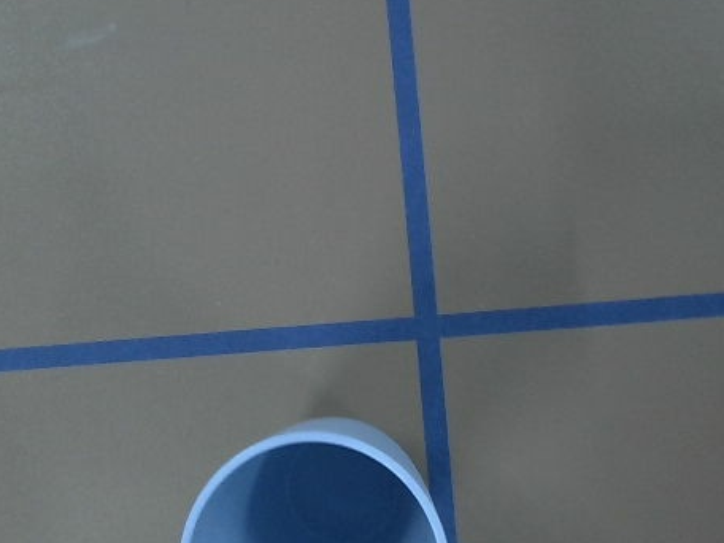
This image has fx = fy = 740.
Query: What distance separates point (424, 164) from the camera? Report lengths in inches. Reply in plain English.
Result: Depth: 12.6 inches.
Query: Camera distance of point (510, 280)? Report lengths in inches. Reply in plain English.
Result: Roughly 12.4 inches.
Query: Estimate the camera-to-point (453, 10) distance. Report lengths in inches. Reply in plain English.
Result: It's roughly 12.7 inches from the lens.
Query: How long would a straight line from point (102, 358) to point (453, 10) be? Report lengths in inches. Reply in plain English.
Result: The distance is about 8.5 inches.
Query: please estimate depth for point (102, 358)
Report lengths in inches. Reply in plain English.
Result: 12.7 inches or so.
